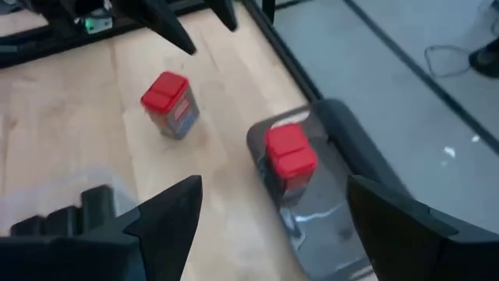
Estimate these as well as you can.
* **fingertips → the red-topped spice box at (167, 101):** 27 centimetres
